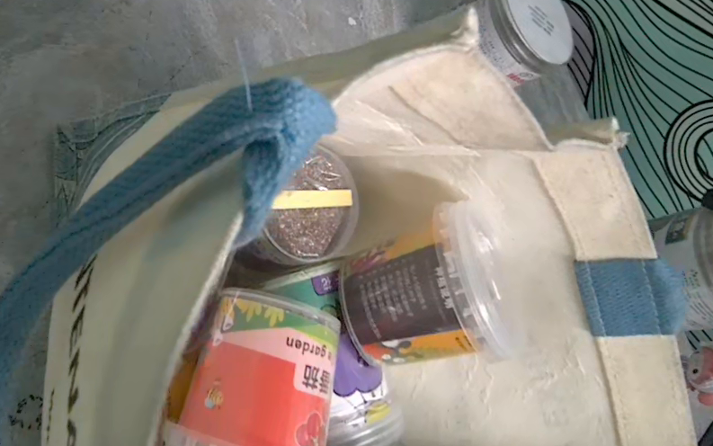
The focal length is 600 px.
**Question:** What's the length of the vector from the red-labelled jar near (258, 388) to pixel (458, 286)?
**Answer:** About 97 mm, straight-line.

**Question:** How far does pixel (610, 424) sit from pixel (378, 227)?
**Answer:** About 144 mm, straight-line.

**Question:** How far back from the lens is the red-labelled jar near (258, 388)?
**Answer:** Looks like 237 mm.

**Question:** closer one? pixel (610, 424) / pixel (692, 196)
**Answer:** Pixel (610, 424) is nearer.

